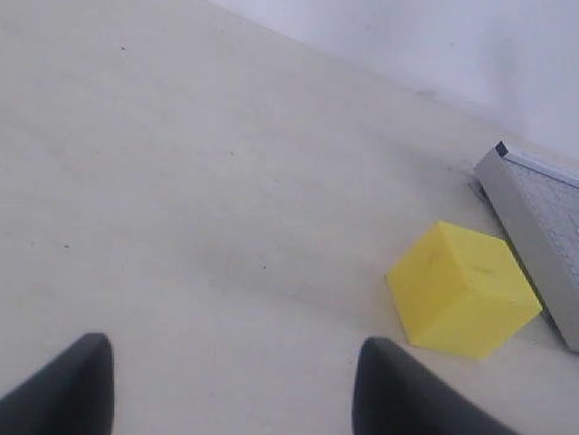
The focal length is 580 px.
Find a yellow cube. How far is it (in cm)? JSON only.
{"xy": [463, 295], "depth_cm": 35.3}
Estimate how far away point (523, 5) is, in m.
0.635
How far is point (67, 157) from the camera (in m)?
0.371
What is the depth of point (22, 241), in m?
0.313
